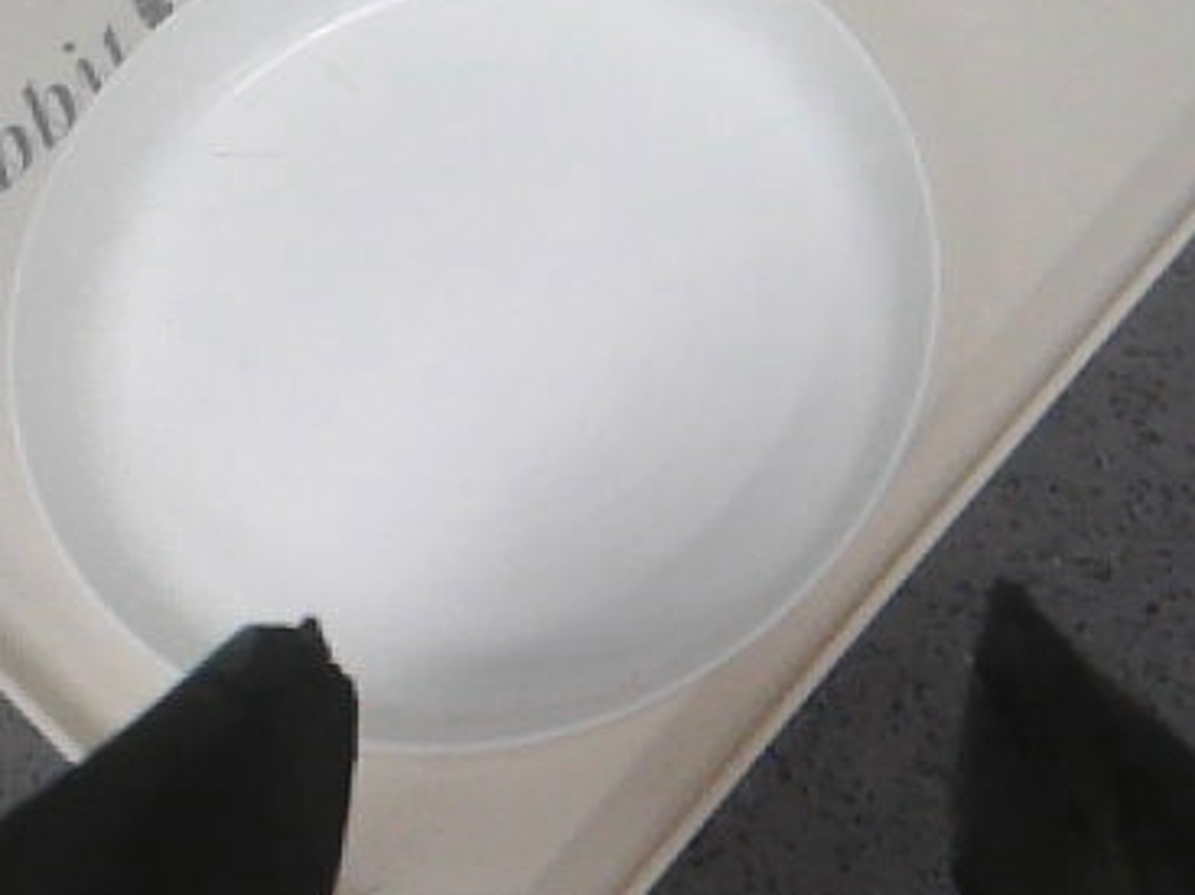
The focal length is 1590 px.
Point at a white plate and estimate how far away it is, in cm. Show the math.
Location: (473, 284)
Edge pixels: (71, 150), (886, 470)
Span in the image = √((886 − 71)² + (470 − 150)²) = 876 px
True span ≈ 18.1 cm
Distance from the camera = focal length × true span ÷ span in the image = 1590 × 18.1 ÷ 876 = 32.9 cm
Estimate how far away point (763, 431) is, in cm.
31.4
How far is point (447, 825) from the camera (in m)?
0.30
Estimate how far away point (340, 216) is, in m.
0.34
